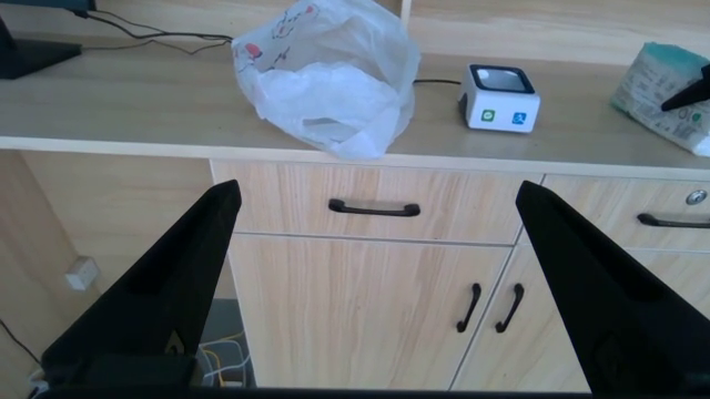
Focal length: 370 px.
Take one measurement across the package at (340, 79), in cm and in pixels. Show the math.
Real span ≈ 22.7 cm
Edges: (237, 79), (413, 79)
Span in pixels = 413 − 237 = 176 px
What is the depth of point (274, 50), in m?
0.55
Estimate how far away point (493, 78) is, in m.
0.55
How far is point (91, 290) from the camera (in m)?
1.34
